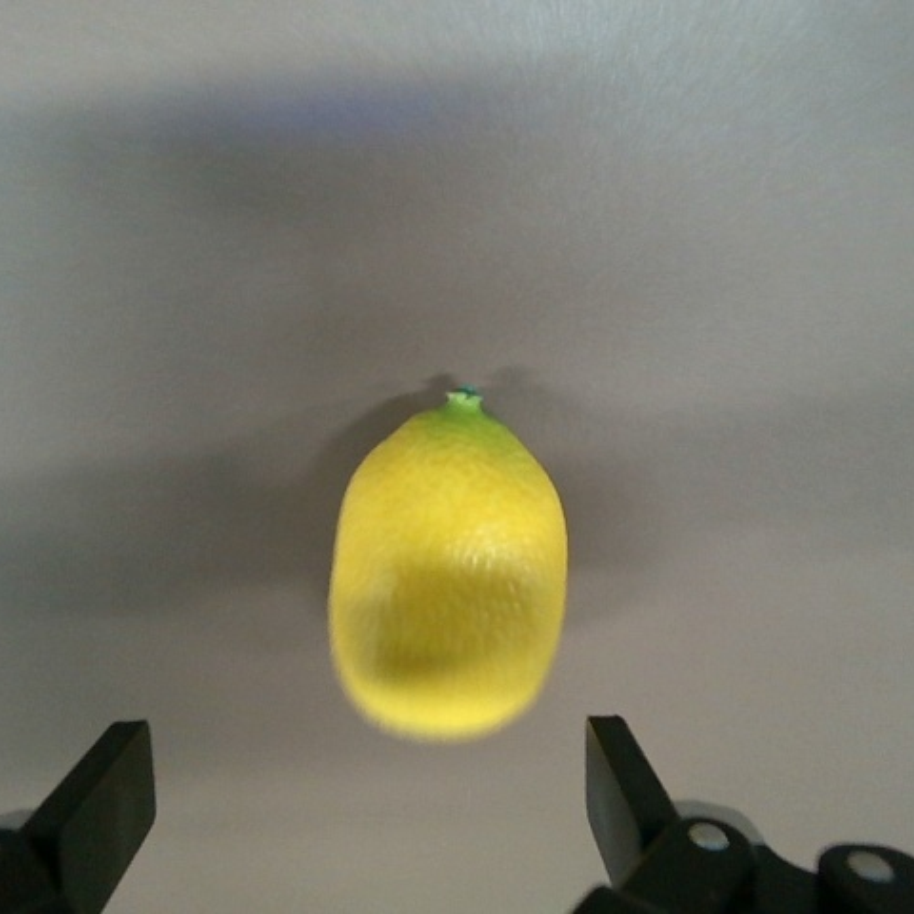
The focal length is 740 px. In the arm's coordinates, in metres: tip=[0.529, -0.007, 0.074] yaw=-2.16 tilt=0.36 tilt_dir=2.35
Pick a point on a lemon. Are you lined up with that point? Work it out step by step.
Lemon: pixel (446, 570)
Spot straight below the gripper: (377, 691)
Offset right in the image ≈ 0.015 m
Offset up in the image ≈ 0.031 m
Image right, in the arm's axes = (cos(yaw), sin(yaw)) = (cos(-2.16), sin(-2.16)) = (-0.556, -0.831)
Image up, in the arm's axes = (-sin(yaw), cos(yaw)) = (0.831, -0.556)
Move = offset right * image right + offset up * image up = 0.015 * (-0.556, -0.831) + 0.031 * (0.831, -0.556) = (0.017, -0.030) m
Goal = tip + move = (0.529, -0.007) + (0.017, -0.030) = (0.546, -0.037) m
Distance to move = sqrt(0.017^2 + (-0.030)^2) = 0.034 m
Lined up (within 0.02 m)? 0.034 >= 0.02, so no
